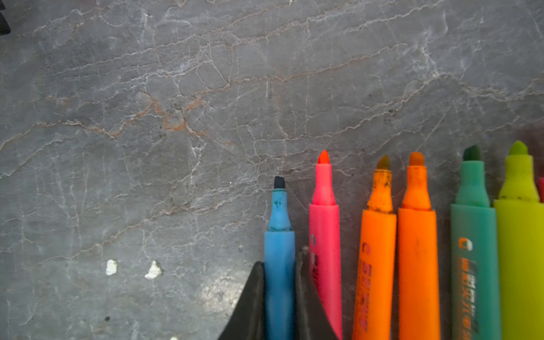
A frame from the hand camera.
[request] Where do I need to move, side to side and up and down, to be pointing at the blue pen @ x=280, y=258 (mm)?
[reply] 2 mm right, 13 mm up.
[request] What lateral correction lines the TCP up with the pink pen @ x=323, y=235 (mm)?
[reply] 23 mm right.
[request] In the gripper frame, how far must I translate up or down so I'm aligned with the pink pen @ x=323, y=235 (mm)?
[reply] 16 mm up.
[request] Vertically, in the tool's frame, how far is it from the tool tip's line to the pens @ x=416, y=250 (mm)?
[reply] 15 mm up.
